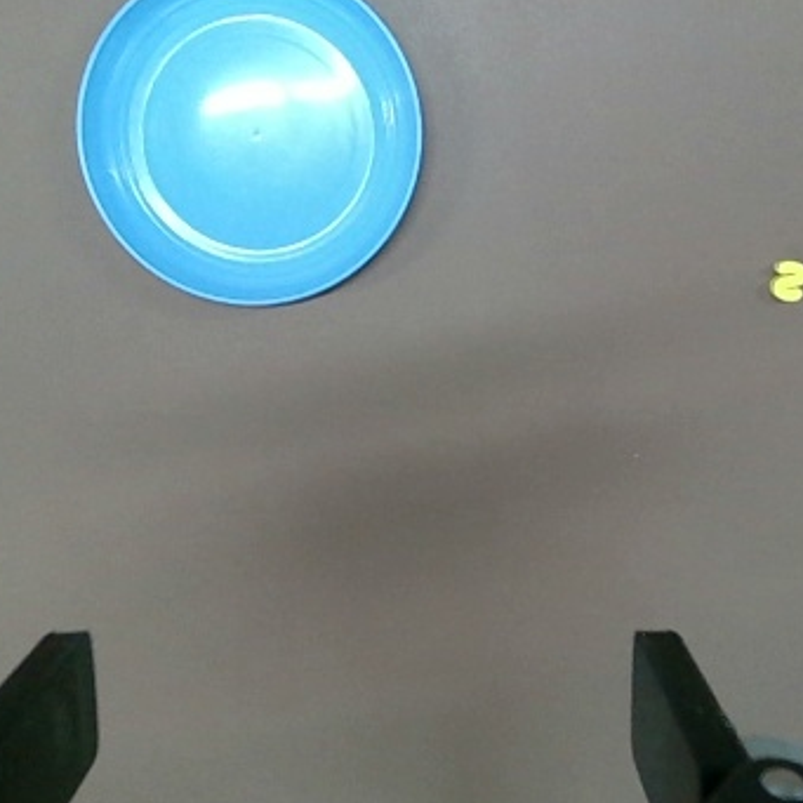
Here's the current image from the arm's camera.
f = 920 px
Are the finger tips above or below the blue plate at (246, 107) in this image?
The finger tips appear below the blue plate at (246, 107) in the image.

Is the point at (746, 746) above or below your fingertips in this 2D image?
In the 2D image, the point at (746, 746) is below the fingertips.

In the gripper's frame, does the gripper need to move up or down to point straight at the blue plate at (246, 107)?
Move up.

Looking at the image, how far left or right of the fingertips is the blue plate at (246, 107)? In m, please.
Just about 0.094 m to the left.

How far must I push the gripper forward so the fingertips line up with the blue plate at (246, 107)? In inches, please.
Roughly 15.0 in ahead of the tips.

